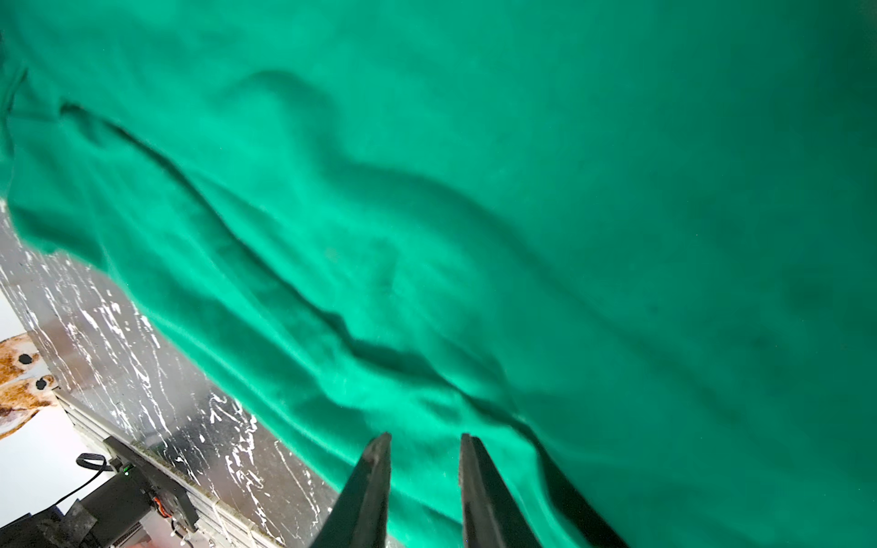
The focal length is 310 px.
- whats the distance to the green cloth at x=491, y=219 from the gripper fingers
Tell me briefly.
- It's 0.069 m.
